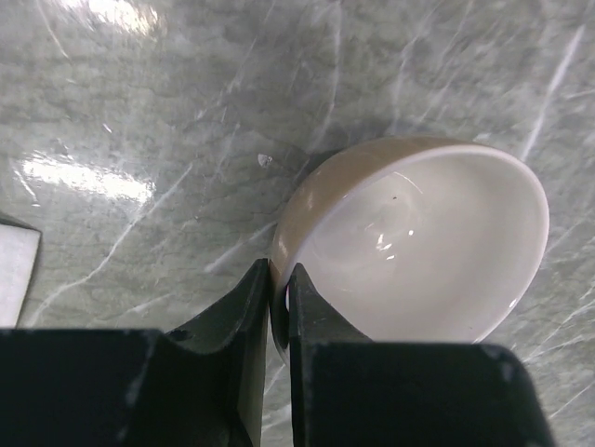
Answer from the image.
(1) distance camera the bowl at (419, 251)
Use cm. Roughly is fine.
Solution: The depth is 19 centimeters.
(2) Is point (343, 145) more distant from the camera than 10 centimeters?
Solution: Yes
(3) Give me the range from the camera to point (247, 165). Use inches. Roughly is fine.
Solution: It's roughly 7 inches from the lens.
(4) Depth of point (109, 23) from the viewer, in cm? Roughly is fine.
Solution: Maybe 14 centimeters.
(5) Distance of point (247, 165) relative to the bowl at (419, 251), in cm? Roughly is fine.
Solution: ~10 centimeters
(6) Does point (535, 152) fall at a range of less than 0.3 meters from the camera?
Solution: Yes
